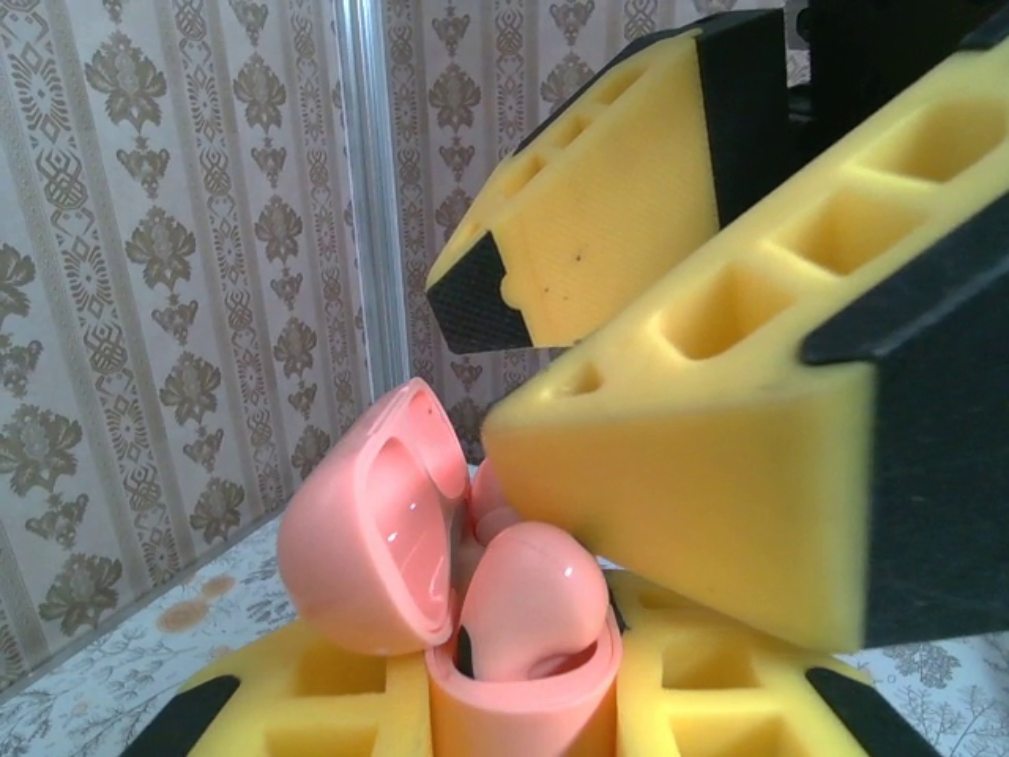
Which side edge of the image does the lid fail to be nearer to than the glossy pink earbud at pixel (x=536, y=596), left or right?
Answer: right
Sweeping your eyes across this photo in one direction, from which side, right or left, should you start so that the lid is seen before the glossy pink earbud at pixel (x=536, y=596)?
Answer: left
